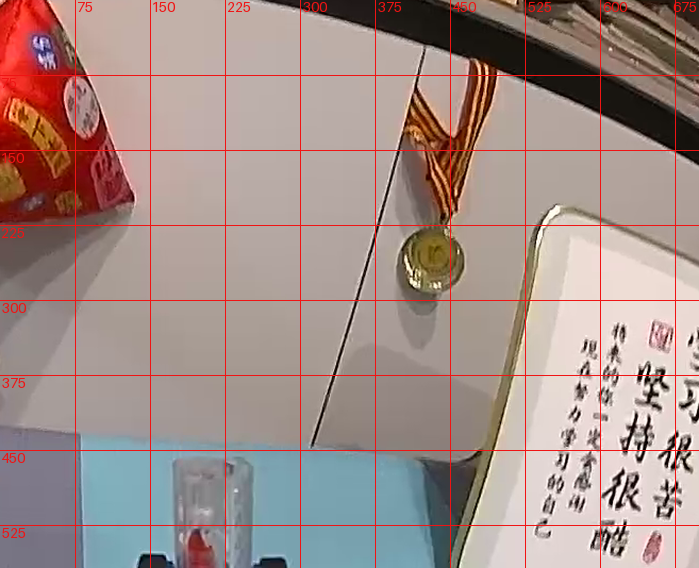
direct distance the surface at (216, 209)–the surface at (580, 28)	526 mm
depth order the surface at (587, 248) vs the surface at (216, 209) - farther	the surface at (216, 209)
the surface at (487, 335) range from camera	714 mm
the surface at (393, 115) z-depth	593 mm
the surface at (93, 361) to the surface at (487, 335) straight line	419 mm
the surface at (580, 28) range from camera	755 mm
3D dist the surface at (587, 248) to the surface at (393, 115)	268 mm
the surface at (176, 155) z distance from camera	548 mm
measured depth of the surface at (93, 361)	592 mm
